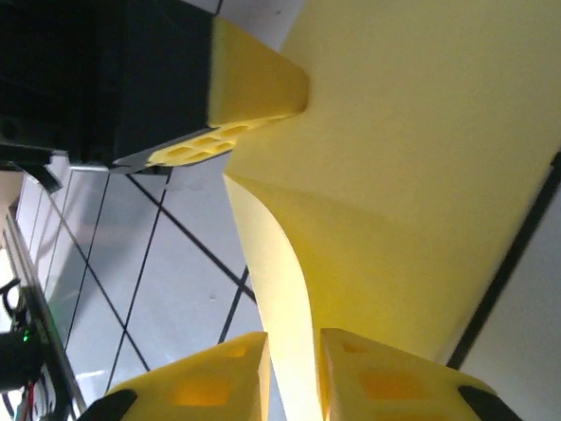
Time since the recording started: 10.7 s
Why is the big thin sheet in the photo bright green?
It isn't green; the sheet is yellow.
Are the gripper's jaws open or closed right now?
Nearly closed
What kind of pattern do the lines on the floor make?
Dark lines cross the pale floor in a tile-like grid.
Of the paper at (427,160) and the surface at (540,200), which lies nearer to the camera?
the surface at (540,200)
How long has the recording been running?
10.7 s
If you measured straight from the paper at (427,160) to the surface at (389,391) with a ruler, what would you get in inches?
around 3.2 inches
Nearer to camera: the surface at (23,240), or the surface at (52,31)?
the surface at (52,31)
